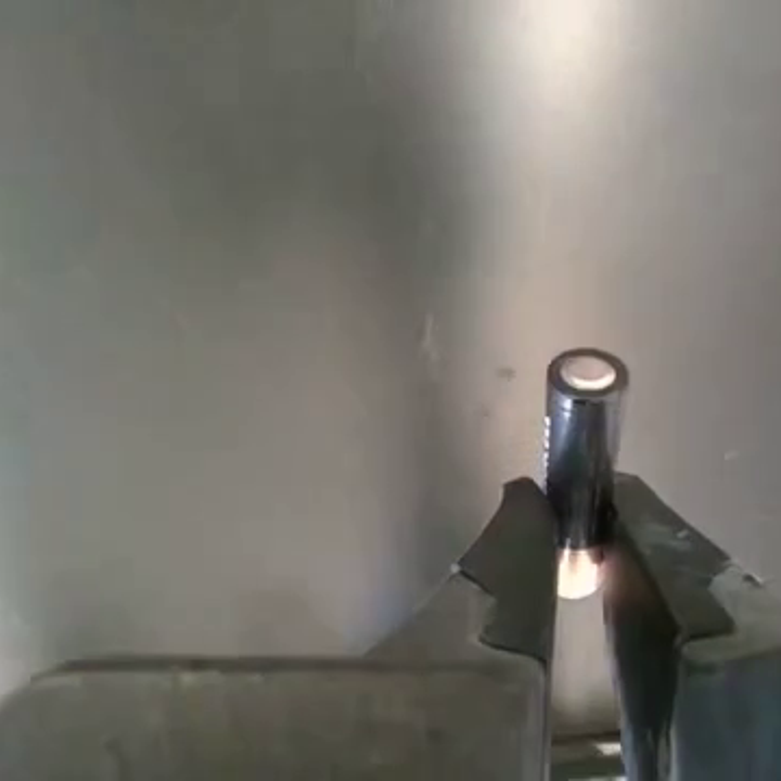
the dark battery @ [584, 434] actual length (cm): 3.4
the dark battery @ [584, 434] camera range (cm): 9.0
